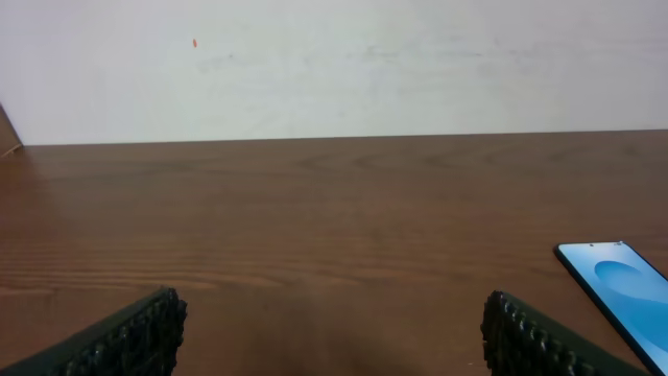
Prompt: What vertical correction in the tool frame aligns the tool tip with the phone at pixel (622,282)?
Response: 138 millimetres down.

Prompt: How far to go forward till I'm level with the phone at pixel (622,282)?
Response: 165 millimetres.

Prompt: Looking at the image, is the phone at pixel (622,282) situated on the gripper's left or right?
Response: Right.

